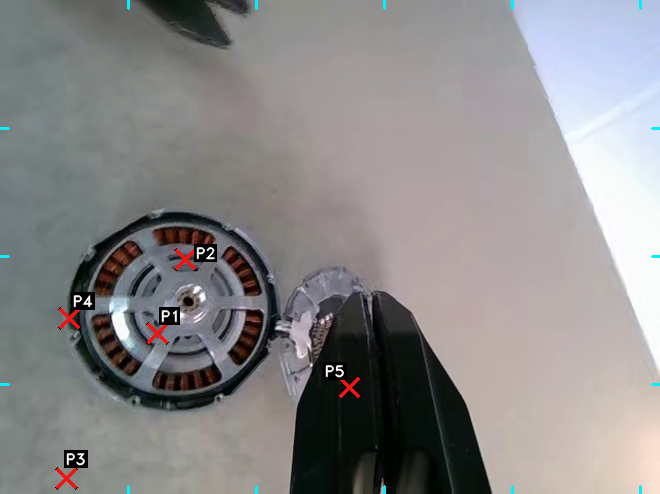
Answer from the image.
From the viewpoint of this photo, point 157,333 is 16.2 centimeters away.
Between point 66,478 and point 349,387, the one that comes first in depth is point 349,387.
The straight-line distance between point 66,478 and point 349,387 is 15.8 centimeters.
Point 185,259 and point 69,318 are 5.0 centimeters apart.
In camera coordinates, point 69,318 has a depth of 15.9 centimeters.
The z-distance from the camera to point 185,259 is 17.6 centimeters.
